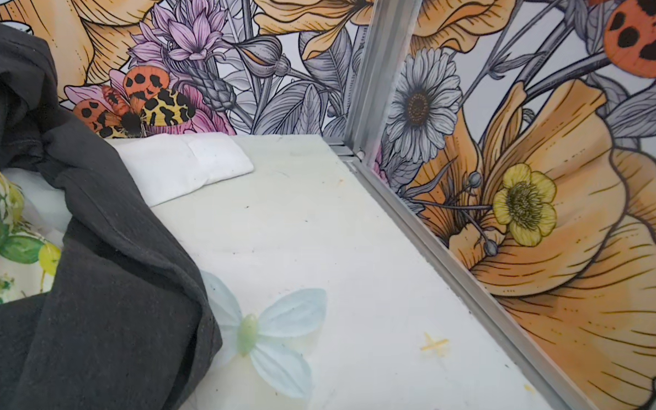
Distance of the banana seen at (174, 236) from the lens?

No banana in this image.

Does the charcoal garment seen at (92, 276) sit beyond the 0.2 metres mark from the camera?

No.

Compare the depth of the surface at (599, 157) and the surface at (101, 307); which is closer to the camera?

The surface at (101, 307).

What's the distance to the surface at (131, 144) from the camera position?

0.367 metres.

